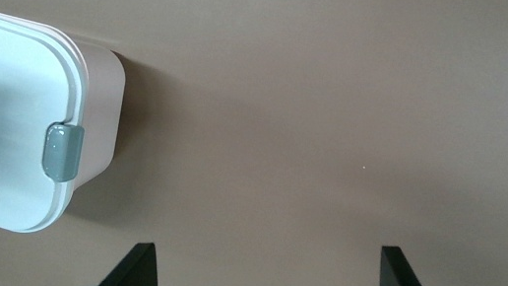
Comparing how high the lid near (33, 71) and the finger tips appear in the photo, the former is higher.
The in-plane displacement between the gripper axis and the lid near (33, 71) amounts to 0.246 m left and 0.080 m up.
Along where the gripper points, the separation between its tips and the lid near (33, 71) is 0.220 m.
